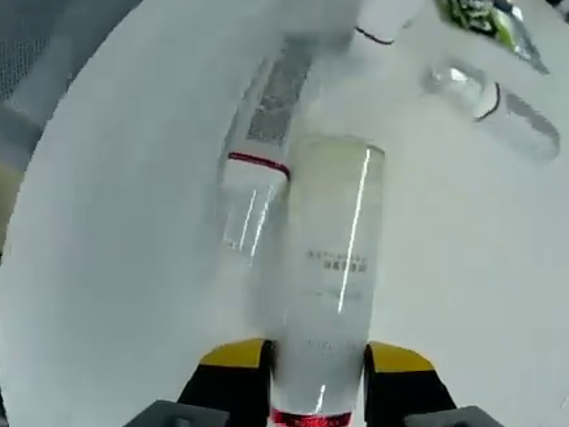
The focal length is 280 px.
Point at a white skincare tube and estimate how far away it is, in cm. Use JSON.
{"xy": [334, 206], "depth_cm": 10.1}
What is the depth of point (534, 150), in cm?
16.5
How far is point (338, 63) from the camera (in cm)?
15.6
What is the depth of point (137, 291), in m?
0.121
